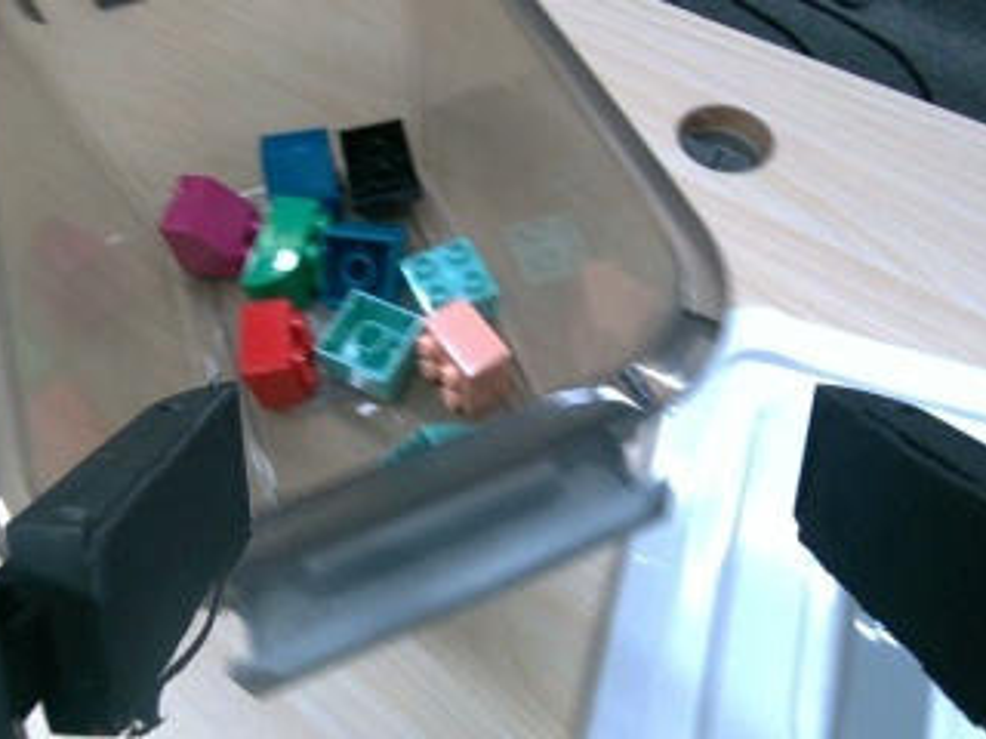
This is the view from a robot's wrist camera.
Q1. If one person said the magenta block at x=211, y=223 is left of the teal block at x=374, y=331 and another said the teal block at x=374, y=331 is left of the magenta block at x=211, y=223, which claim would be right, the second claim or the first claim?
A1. the first claim

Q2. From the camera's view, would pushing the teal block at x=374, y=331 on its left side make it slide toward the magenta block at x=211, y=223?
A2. no

